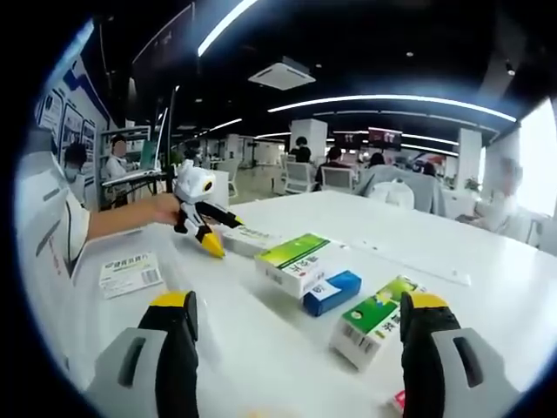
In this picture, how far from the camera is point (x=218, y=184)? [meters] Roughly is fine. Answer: 1.96m
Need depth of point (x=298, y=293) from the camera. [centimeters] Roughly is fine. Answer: 20cm
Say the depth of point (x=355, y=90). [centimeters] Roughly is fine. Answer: 310cm
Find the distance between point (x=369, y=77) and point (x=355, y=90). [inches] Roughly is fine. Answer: 24in
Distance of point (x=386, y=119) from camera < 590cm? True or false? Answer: true
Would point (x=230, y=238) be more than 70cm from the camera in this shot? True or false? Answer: false
